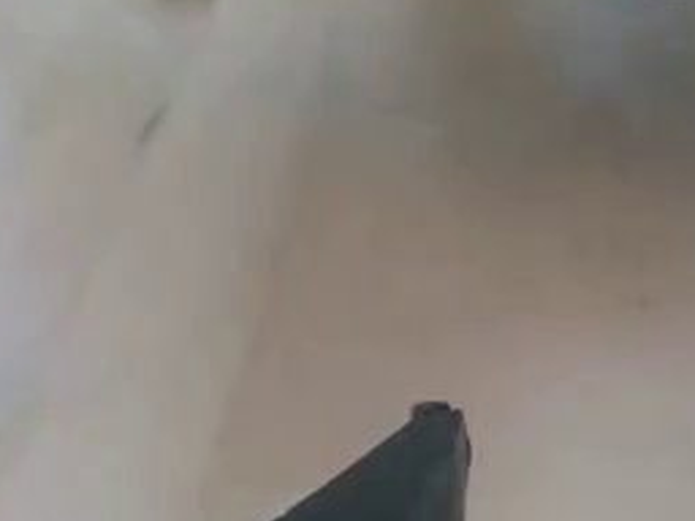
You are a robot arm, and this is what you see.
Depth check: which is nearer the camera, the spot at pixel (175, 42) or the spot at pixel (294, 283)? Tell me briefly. Should be the spot at pixel (294, 283).
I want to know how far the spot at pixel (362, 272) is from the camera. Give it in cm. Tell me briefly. 26.5 cm or so.
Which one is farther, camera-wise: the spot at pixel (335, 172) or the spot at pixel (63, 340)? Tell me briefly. The spot at pixel (335, 172).
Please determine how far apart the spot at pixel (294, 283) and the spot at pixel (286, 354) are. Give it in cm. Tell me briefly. Best guess: 2.6 cm.
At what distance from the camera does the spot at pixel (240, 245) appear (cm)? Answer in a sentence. I'd estimate 27.6 cm.
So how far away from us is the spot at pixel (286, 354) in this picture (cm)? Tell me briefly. Maybe 24.6 cm.
